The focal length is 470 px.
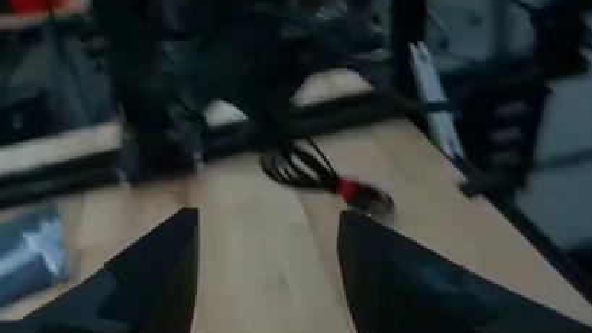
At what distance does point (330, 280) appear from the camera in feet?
1.522

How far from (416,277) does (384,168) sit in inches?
20.61

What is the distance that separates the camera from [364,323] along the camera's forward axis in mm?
96

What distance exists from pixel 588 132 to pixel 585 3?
1.500 metres

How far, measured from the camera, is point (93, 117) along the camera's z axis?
255.0 cm

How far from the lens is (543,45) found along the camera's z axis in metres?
0.694

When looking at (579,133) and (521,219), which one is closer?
(521,219)

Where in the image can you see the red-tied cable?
[330,184]

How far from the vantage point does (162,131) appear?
61.6 centimetres

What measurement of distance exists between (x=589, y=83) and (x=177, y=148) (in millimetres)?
2212

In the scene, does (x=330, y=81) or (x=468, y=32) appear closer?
(x=330, y=81)

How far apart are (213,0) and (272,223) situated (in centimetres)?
28.7

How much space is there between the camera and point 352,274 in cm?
10.0

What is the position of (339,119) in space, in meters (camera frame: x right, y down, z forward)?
(0.058, -0.066, 0.669)

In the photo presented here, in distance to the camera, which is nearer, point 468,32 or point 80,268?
point 80,268

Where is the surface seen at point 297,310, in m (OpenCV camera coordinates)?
(-0.001, 0.132, 0.438)

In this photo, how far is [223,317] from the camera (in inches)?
17.23

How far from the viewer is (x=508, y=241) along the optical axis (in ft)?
1.589
